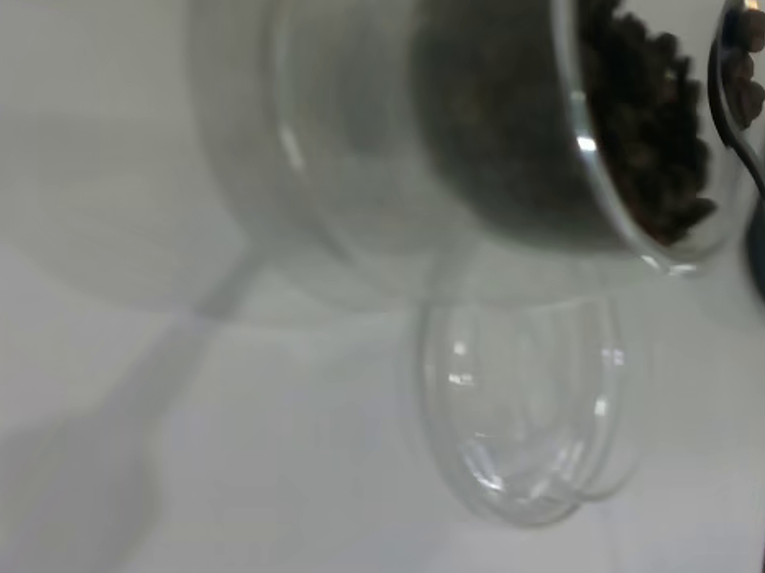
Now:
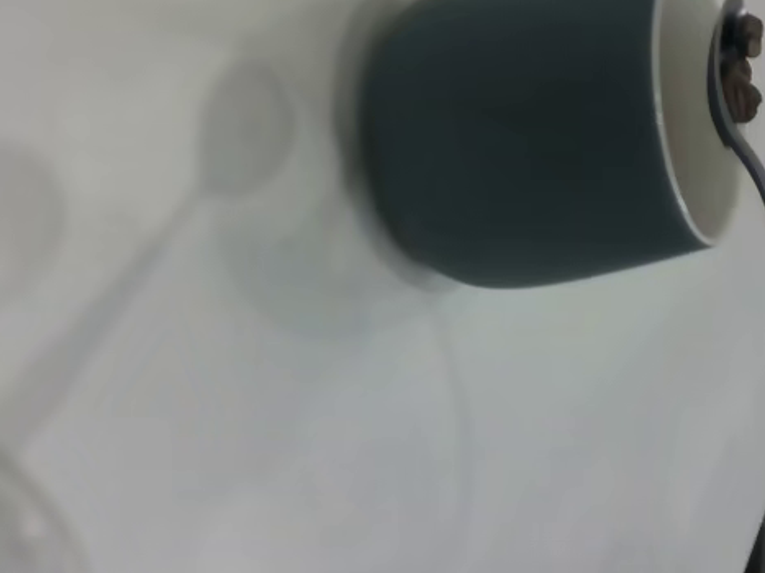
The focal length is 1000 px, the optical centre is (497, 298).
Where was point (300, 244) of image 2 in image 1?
[706, 264]
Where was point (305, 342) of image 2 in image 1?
[702, 327]
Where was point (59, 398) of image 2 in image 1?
[604, 299]
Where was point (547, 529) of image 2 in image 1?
out of view
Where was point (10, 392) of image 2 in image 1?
[589, 284]
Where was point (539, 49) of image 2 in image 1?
out of view
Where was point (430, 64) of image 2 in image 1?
out of view
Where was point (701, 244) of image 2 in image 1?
out of view
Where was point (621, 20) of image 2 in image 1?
out of view
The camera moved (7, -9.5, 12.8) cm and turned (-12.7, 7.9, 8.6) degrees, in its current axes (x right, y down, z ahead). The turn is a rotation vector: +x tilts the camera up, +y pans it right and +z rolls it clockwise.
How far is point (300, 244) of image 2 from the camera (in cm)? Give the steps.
Match in image 1: (706, 264)
Lens distortion: small
Without the rotation = (706, 264) rotated by (12.7, -7.9, -8.6) degrees = (546, 18)
Shift in x = 546 - 300 = 246 px
Pixels from centre = 546 - 497 = 49 px
Depth = (focal length · move right - pixels from centre · move ahead) / shift = (1000 · 7 - 49 · 12.8) / 246 = (7000 - 627.2) / 246 = 6372.8 / 246 = 25.9 cm
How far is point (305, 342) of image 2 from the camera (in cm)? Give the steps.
Match in image 1: (702, 327)
Lens distortion: small
Without the rotation = (702, 327) rotated by (12.7, -7.9, -8.6) degrees = (549, 84)
Shift in y = 84 - 342 = -258 px
Pixels from centre = 84 - 298 = -214 px
Depth = (focal length · move down - pixels from centre · move ahead) / shift = (1000 · (-9.5) - (-214) · 12.8) / (-258) = (-9500 - (-2739.2)) / (-258) = -6760.8 / (-258) = 26.2 cm
